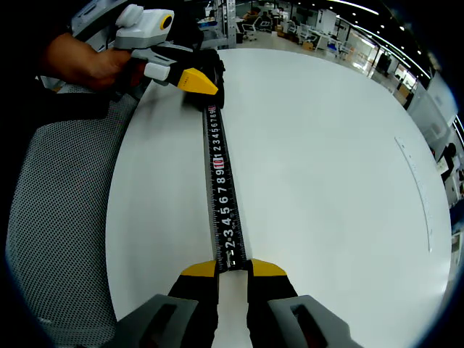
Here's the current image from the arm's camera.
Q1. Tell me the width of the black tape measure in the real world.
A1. 2.3 cm

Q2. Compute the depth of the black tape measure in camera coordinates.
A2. 12.2 cm

